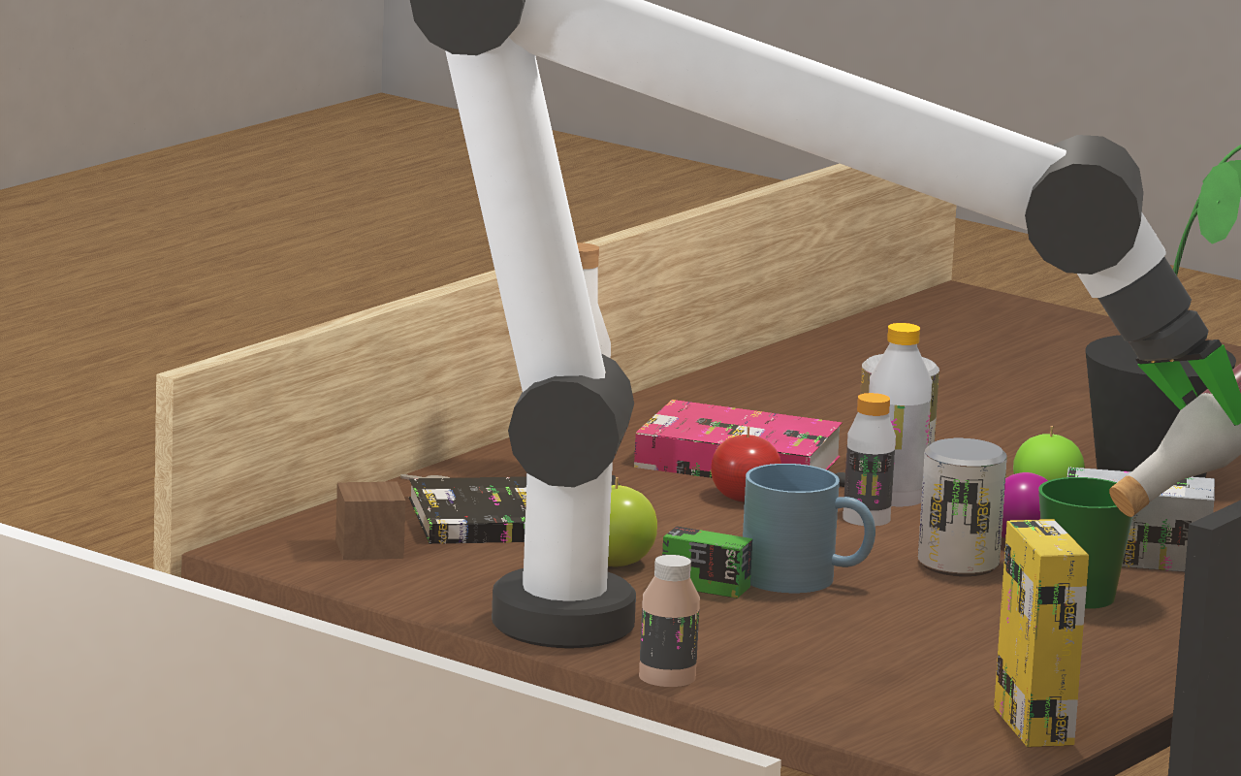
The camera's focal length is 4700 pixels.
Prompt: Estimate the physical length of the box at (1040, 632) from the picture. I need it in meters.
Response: 0.19 m.

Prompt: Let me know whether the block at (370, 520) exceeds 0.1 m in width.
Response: No.

